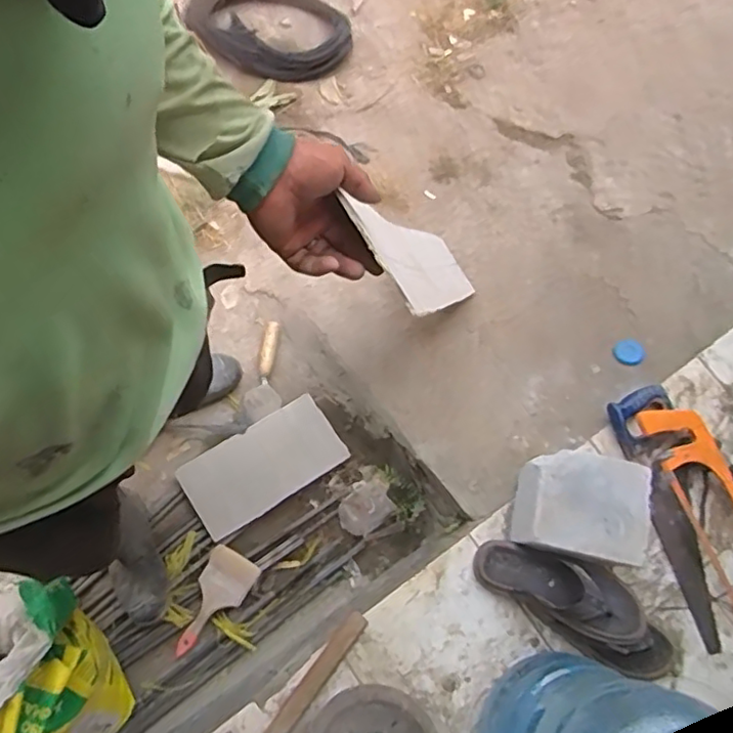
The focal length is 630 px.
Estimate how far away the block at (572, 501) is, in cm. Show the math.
Endpoints: (508, 525), (652, 525)
Real size ≈ 25.5 cm
Size in pixels = 652 - 508 = 144 px
Distance from the camera = focal length * real size / size in pixels = 630 * 25.5 / 144 = 111.6 cm
